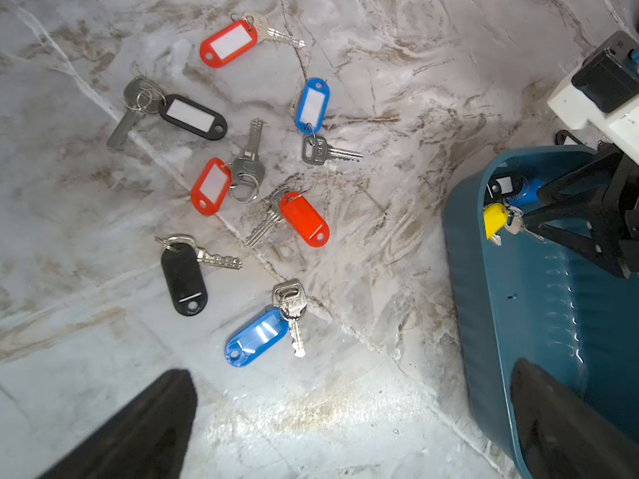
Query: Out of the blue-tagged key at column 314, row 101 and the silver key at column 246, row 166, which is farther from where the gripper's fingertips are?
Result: The blue-tagged key
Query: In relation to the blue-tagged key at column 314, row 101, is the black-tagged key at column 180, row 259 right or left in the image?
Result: Left
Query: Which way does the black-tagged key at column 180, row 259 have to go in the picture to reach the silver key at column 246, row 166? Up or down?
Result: Up
